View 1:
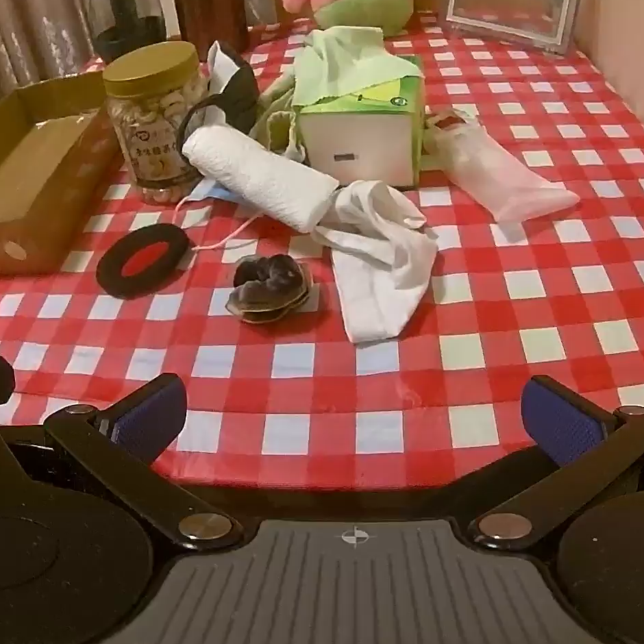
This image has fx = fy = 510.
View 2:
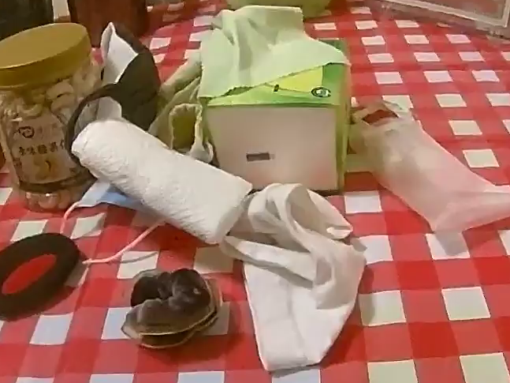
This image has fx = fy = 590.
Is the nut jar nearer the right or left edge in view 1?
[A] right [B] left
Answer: B
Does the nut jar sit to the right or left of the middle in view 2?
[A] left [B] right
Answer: A
